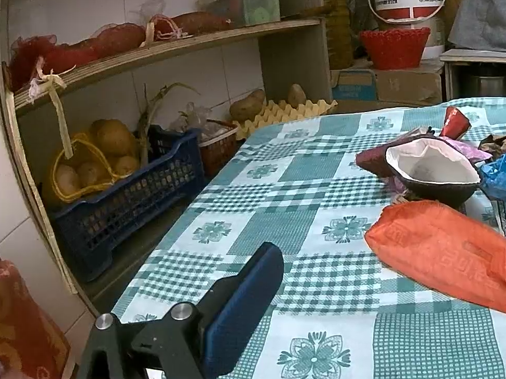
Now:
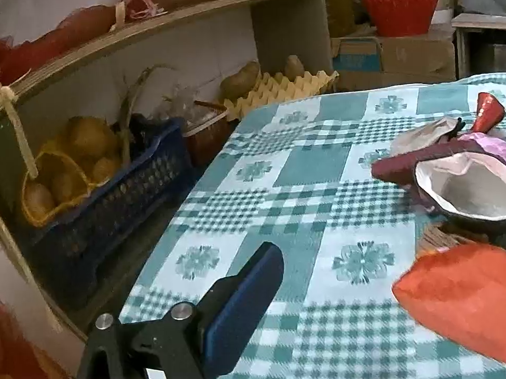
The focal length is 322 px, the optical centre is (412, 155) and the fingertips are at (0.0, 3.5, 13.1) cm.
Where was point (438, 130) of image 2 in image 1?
[411, 136]
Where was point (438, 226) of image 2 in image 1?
[403, 196]
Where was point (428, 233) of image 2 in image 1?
[396, 201]
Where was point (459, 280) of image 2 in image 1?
[415, 230]
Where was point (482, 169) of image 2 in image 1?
[437, 154]
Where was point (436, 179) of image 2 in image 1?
[402, 163]
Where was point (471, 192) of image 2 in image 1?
[431, 175]
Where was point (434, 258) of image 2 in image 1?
[396, 212]
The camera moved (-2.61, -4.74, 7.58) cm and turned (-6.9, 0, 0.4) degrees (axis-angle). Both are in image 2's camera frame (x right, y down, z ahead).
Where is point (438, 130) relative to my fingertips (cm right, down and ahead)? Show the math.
Match in image 1: (411, 136)
Lens distortion: small
Corrected for the turn = (411, 136) rotated by (6.9, 0, -0.4) degrees = (411, 97)
Parallax in y = 97 - 130 = -33 px
Pixels from centre = 97 - 155 = -58 px
Depth = (focal length · move down - pixels from centre · move ahead) / parallax = (322 · (-4.74) - (-58) · 7.58) / (-33) = (-1526.28 - (-439.64)) / (-33) = -1086.64 / (-33) = 32.9 cm
Right of the camera = (x - centre x) · depth / focal length = (438 - 412) · 32.9 / 322 = 2.7 cm
Down from the camera = (y - centre y) · depth / focal length = (130 - 155) · 32.9 / 322 = -2.6 cm
Offset = (right, down, depth) - fingertips = (2.7, -2.6, 32.9) - (0.0, 3.5, 13.1) = (2.7, -6.1, 19.8) cm
Would the fingertips close on that exact spot? no
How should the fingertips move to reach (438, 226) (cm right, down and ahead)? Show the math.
Match in image 1: (403, 196)
Lens distortion: small
Corrected for the turn = (403, 196) rotated by (6.9, 0, -0.4) degrees = (403, 157)
Parallax in y = 157 - 226 = -69 px
Pixels from centre = 157 - 155 = 2 px
Depth = (focal length · move down - pixels from centre · move ahead) / parallax = (322 · (-4.74) - 2 · 7.58) / (-69) = (-1526.28 - 15.16) / (-69) = -1541.44 / (-69) = 22.3 cm
Right of the camera ≈ 1.9 cm
Down from the camera ≈ 5.1 cm
Offset = (right, down, depth) - fingertips = (1.9, 5.1, 22.3) - (0.0, 3.5, 13.1) = (1.9, 1.6, 9.2) cm
Would the fingertips close on that exact spot? no
